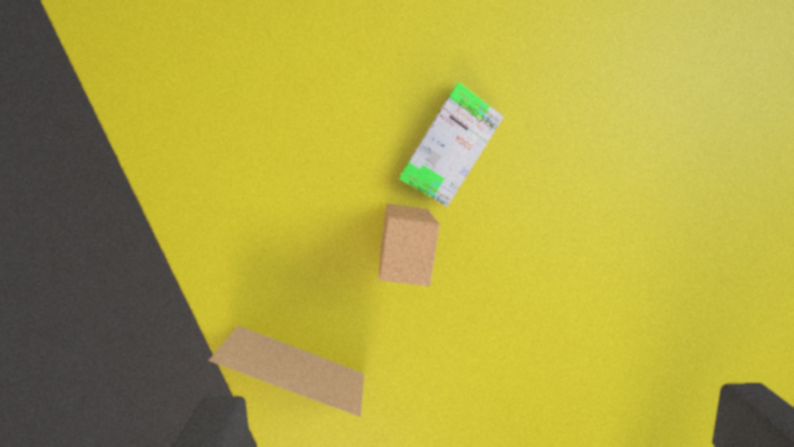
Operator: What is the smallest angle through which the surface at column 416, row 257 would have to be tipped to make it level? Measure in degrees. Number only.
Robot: 0
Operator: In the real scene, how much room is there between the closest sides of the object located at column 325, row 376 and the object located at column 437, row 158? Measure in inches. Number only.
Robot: 6
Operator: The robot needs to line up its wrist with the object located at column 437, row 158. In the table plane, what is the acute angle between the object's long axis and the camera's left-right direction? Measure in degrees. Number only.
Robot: 58
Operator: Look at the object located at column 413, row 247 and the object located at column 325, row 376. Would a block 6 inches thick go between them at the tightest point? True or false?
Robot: false
